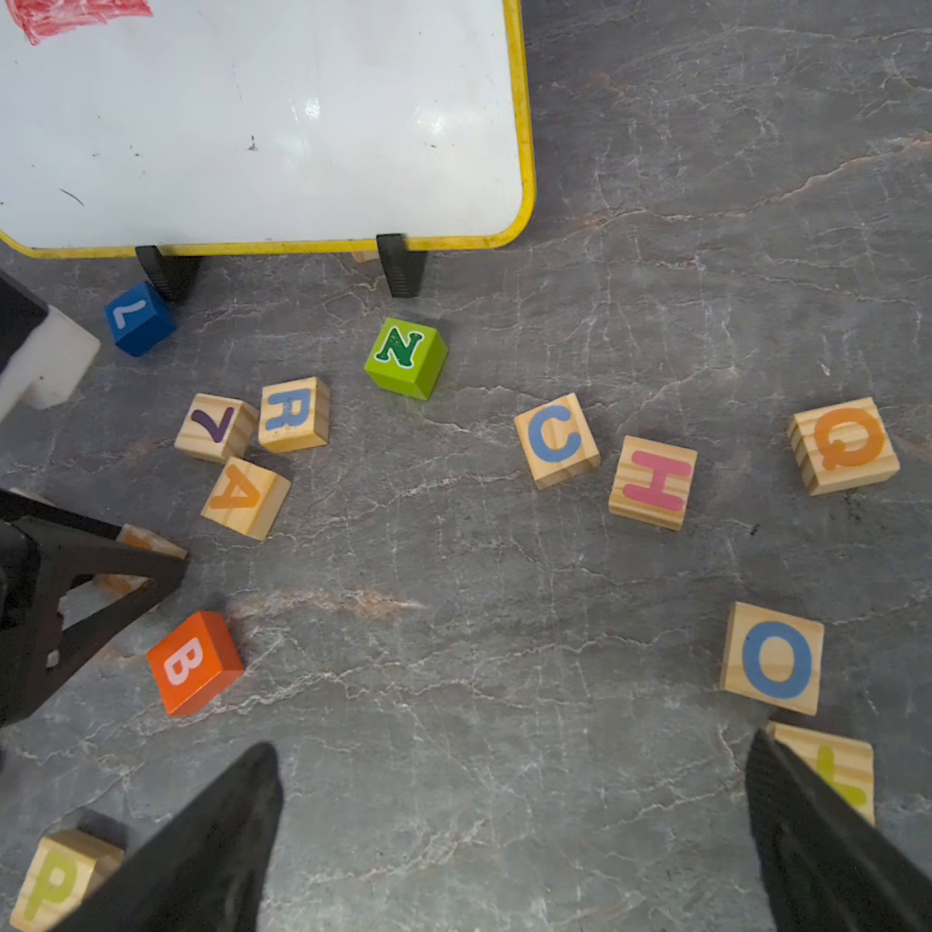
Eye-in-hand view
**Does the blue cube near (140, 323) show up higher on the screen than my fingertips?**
Yes.

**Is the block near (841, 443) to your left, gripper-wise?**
no

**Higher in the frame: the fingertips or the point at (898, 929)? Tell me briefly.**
In the frame, the fingertips appear higher than the point at (898, 929).

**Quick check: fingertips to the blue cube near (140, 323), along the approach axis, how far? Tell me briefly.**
Approximately 242 millimetres.

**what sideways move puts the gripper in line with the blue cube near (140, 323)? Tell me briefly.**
Just about 211 millimetres to the left.

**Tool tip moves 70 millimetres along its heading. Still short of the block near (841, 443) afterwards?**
yes

